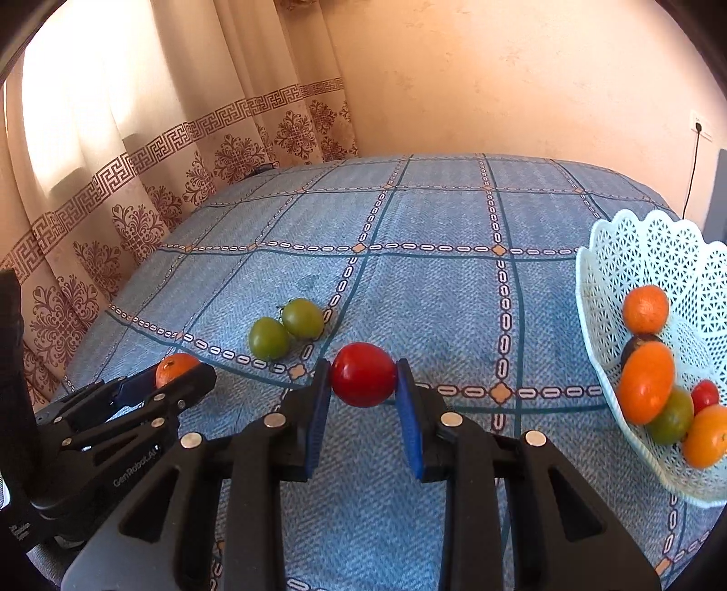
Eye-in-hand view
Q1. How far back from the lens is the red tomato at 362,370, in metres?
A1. About 0.110 m.

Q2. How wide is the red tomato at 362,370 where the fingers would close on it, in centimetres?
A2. Approximately 2.8 cm.

